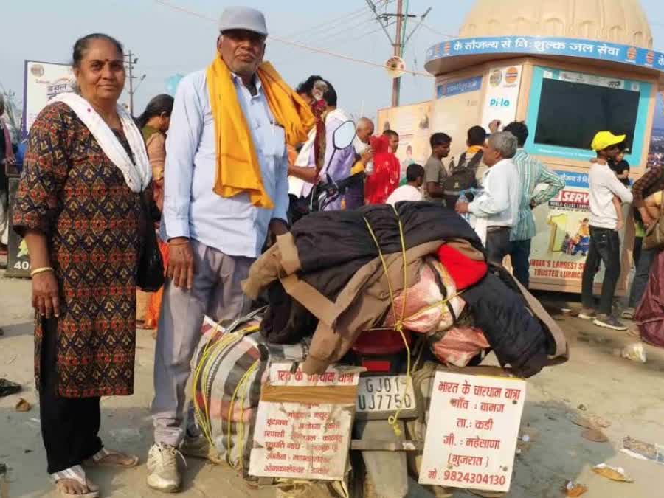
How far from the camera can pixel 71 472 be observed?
2702 millimetres

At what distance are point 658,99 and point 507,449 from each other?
19.4 meters

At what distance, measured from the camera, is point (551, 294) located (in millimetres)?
7946

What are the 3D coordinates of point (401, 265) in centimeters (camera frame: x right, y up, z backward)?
(23, -6, -222)

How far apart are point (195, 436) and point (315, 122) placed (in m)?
1.64

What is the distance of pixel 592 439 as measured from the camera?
3.80 m

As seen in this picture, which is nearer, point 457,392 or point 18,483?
point 457,392

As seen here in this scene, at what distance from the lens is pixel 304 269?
2184 millimetres

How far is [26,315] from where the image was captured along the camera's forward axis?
5339 mm

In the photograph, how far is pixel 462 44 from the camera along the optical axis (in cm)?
707

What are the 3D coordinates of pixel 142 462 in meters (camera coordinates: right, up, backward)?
(-0.90, -1.01, -3.04)

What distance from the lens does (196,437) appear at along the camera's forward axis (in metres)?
3.16

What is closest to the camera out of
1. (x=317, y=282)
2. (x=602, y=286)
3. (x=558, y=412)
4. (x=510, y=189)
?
(x=317, y=282)

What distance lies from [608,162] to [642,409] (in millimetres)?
3089

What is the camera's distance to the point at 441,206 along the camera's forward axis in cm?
243

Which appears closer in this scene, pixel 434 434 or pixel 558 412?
pixel 434 434

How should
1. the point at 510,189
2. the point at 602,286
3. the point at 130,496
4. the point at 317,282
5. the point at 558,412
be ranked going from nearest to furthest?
1. the point at 317,282
2. the point at 130,496
3. the point at 558,412
4. the point at 510,189
5. the point at 602,286

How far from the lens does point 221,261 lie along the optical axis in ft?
9.35

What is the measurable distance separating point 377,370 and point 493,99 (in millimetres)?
5303

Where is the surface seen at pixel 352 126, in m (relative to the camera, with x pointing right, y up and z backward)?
(0.15, 0.90, -4.78)

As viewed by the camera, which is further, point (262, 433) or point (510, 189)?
point (510, 189)

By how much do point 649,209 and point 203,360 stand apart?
510 centimetres

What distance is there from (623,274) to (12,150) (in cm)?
703
